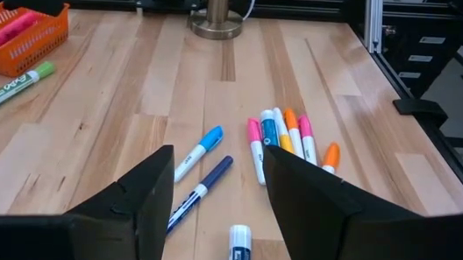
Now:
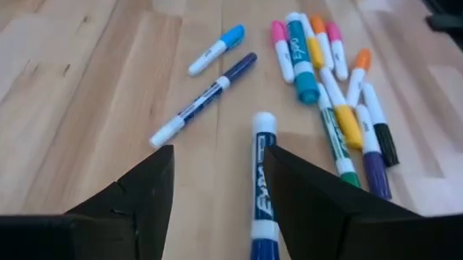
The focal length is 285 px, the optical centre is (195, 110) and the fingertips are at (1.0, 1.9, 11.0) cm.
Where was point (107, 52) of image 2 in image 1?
[99, 161]
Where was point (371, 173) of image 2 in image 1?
out of view
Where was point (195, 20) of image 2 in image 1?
[179, 120]
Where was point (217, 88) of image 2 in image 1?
[195, 198]
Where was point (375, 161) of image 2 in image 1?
out of view
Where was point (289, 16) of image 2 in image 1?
[263, 113]
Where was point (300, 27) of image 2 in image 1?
[272, 125]
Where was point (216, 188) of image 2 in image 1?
out of view
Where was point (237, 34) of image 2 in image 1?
[216, 135]
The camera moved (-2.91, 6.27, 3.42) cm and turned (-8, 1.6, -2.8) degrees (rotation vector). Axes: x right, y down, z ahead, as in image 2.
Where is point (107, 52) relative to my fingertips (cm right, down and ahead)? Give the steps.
In image 1: (99, 161)
Lens distortion: small
Corrected for the turn = (99, 161) rotated by (8, -1.6, 2.8) degrees = (90, 116)
Disparity in y = 116 - 52 = 64 px
Pixels from centre = 116 - 110 = 6 px
Depth = (focal length * move down - pixels from centre * move ahead) / disparity = (285 * 6.27 - 6 * 3.42) / 64 = (1786.95 - 20.52) / 64 = 1766.43 / 64 = 27.6 cm
Right of the camera = (x - centre x) * depth / focal length = (107 - 195) * 27.6 / 285 = -8.5 cm
Down from the camera = (y - centre y) * depth / focal length = (52 - 110) * 27.6 / 285 = -5.6 cm
From the fingertips = (right, down, depth) - fingertips = (-8.5, -5.6, 27.6) - (1.0, 1.9, 11.0) = (-9.5, -7.5, 16.6) cm
Between the fingers? no
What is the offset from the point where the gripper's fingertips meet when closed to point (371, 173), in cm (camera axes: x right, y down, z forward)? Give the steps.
In image 1: out of view, so can't triangulate
Estimated depth ~ 20.3 cm
Right of the camera ~ 12.7 cm
Down from the camera ~ 4.6 cm
From the fingertips = (right, down, depth) - fingertips = (12.7, 4.6, 20.3) - (1.0, 1.9, 11.0) = (11.7, 2.7, 9.3) cm
Between the fingers? no
